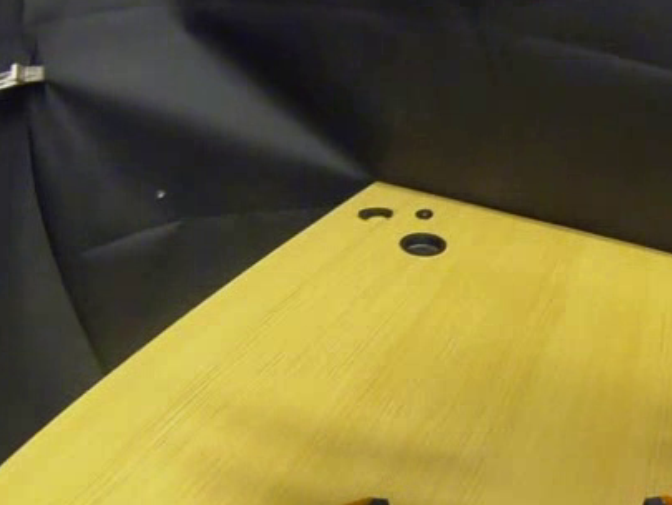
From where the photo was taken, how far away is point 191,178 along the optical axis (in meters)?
0.718

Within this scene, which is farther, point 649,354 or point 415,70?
point 415,70

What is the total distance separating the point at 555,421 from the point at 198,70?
24.28 inches

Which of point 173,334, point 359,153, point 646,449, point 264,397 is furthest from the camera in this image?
point 359,153

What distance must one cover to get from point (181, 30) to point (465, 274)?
0.503 meters

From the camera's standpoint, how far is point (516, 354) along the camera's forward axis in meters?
0.434

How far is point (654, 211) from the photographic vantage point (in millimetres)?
518

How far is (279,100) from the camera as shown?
2.200 feet

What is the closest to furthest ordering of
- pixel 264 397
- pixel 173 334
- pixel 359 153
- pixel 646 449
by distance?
pixel 646 449
pixel 264 397
pixel 173 334
pixel 359 153

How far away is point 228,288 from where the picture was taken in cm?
54.9

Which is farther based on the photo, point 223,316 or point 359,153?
point 359,153

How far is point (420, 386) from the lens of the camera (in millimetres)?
410

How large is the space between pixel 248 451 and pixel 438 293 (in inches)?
10.45

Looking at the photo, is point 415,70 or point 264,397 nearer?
point 264,397

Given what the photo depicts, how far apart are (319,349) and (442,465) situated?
0.164 metres

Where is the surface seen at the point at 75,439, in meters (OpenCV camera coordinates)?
(-0.222, 0.156, 0.367)

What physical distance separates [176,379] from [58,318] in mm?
428

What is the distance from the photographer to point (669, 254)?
563 mm

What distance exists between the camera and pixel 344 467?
342 millimetres

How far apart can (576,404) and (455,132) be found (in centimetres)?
37.6

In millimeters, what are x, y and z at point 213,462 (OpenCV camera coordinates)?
(-98, 164, 351)

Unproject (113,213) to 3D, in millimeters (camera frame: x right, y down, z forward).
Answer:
(-321, -63, 709)

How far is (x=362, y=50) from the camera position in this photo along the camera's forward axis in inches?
22.68
